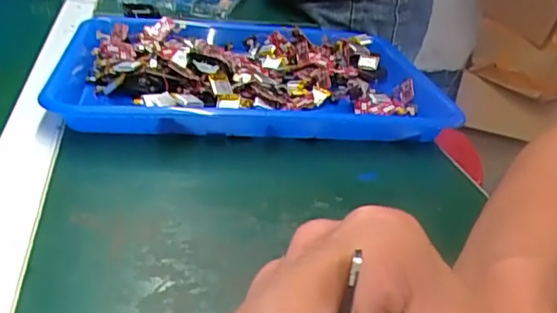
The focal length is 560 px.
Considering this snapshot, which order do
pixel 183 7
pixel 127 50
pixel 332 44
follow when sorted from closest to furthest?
1. pixel 127 50
2. pixel 332 44
3. pixel 183 7

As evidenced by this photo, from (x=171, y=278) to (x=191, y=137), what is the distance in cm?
16.1

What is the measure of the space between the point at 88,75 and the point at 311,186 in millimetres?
244

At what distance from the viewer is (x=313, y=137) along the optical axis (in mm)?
451

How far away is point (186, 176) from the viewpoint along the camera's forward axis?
38.8cm

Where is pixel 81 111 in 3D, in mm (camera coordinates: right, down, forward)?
(-140, -32, 400)

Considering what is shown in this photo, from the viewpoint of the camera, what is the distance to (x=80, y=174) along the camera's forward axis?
1.227ft

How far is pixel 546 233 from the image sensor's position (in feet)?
0.840

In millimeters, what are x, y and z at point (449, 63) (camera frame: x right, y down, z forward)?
(738, -401, 2460)

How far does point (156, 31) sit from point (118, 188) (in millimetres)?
244

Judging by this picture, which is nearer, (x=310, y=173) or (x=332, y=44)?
(x=310, y=173)

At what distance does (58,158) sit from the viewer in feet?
1.286

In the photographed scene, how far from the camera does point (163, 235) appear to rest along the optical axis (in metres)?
0.323

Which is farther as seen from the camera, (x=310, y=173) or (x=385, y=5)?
(x=385, y=5)

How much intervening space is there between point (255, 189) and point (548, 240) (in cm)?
18.8

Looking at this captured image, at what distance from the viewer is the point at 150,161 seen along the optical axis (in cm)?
40.3

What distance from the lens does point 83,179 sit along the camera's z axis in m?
0.368

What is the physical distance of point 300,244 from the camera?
6.45 inches

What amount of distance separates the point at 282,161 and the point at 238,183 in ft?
0.158

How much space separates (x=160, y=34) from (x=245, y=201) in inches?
10.23

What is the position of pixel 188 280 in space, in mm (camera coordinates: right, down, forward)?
(-47, 64, 291)

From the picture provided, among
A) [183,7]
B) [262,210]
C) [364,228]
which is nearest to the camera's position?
[364,228]

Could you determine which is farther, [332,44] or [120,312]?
[332,44]
